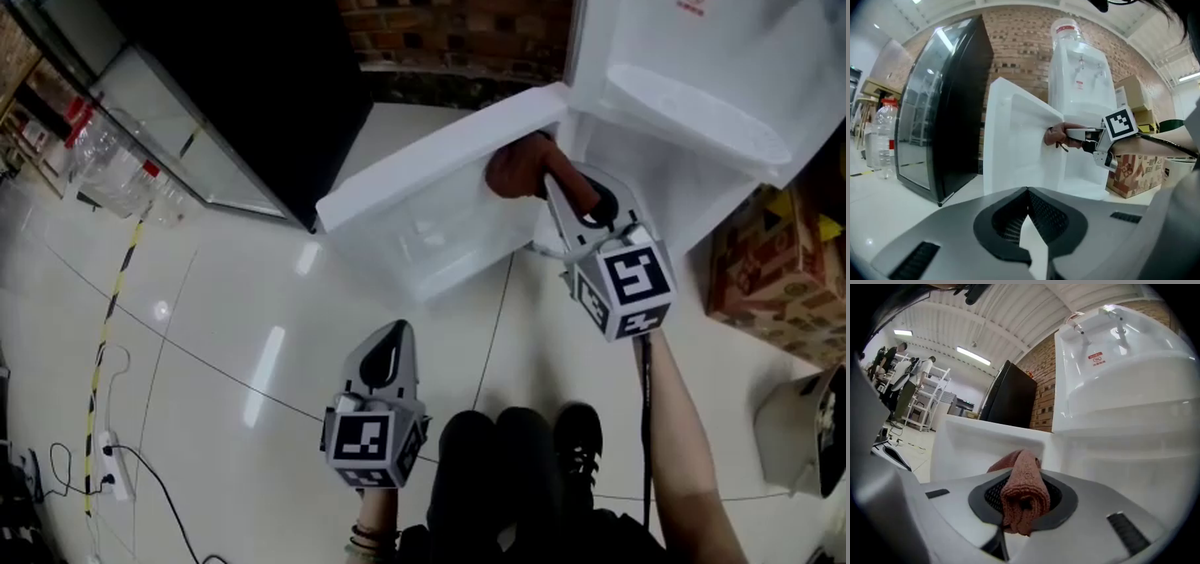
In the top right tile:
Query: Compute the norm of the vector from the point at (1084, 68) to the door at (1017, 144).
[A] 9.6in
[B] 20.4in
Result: [B]
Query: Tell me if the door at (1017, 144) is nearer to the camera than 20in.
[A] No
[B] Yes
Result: [B]
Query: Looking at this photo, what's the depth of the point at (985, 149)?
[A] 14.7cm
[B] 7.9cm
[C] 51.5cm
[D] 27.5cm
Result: [A]
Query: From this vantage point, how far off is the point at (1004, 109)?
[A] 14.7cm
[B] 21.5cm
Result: [A]
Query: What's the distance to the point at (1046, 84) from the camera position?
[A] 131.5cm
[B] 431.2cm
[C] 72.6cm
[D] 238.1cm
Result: [C]
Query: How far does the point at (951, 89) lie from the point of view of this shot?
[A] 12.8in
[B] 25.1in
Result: [A]
